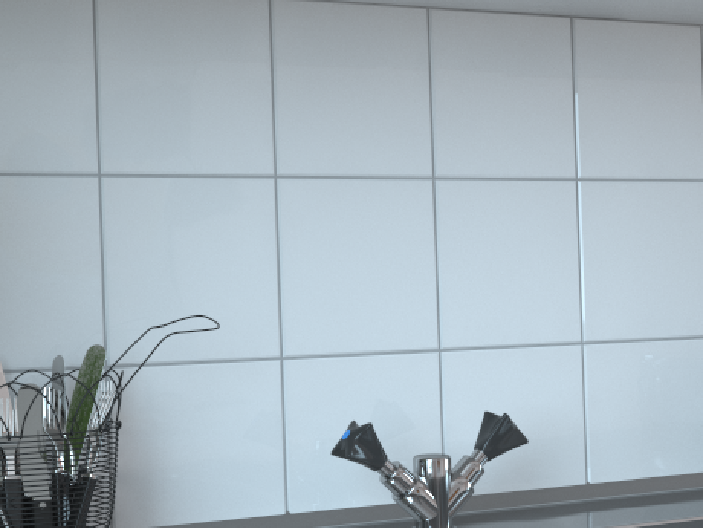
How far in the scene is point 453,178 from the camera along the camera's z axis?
1492 millimetres

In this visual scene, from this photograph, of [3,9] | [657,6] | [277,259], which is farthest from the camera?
[657,6]

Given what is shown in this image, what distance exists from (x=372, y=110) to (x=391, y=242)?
0.46 ft

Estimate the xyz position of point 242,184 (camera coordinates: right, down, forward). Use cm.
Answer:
(-11, -8, 138)

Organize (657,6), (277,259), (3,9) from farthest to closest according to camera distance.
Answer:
(657,6), (277,259), (3,9)

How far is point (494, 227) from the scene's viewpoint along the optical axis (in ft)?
4.95

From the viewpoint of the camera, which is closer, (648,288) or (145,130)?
(145,130)

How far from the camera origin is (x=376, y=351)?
144 cm

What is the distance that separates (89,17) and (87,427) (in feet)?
1.32

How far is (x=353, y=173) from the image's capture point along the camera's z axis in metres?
1.43

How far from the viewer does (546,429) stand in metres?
1.53

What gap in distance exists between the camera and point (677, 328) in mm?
1616

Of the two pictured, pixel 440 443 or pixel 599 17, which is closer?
pixel 440 443

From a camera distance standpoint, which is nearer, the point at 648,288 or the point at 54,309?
the point at 54,309

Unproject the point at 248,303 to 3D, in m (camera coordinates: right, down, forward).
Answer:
(-0.11, 0.04, 1.37)

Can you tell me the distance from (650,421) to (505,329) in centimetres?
23

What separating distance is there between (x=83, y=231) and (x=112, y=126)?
4.3 inches

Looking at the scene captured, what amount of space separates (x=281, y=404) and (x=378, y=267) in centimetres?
18

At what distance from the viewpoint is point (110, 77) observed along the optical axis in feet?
4.33

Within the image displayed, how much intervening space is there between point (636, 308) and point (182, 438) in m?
0.57

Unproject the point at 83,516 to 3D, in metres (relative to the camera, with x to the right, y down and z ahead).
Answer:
(-0.23, 0.22, 1.15)

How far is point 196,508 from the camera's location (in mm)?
1339

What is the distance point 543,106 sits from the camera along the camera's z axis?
1545mm
